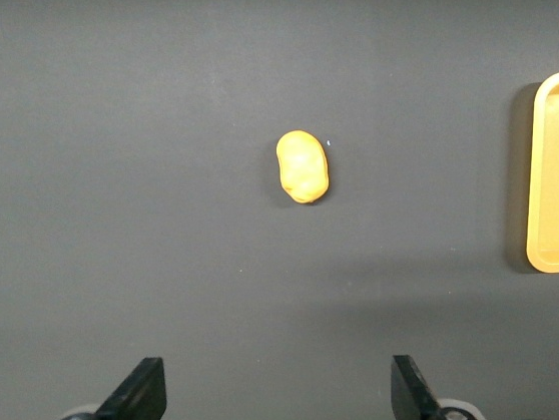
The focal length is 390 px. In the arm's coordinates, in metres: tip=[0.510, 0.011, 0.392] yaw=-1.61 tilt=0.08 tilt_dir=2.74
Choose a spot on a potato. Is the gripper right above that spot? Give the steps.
Potato: pixel (303, 167)
Spot straight below the gripper: (304, 234)
Error right in the picture ≈ 0.001 m
Error up in the picture ≈ 0.092 m
Picture right, in the arm's axes = (cos(yaw), sin(yaw)) = (cos(-1.61), sin(-1.61)) = (-0.039, -0.999)
Picture up, in the arm's axes = (-sin(yaw), cos(yaw)) = (0.999, -0.039)
Move = error right * picture right + error up * picture up = 0.001 * (-0.039, -0.999) + 0.092 * (0.999, -0.039) = (0.092, -0.005) m
Target = tip + move = (0.510, 0.011) + (0.092, -0.005) = (0.602, 0.006) m
Distance to move = sqrt(0.092^2 + (-0.005)^2) = 0.092 m
Lined up (within 0.02 m)? 0.092 >= 0.02, so no
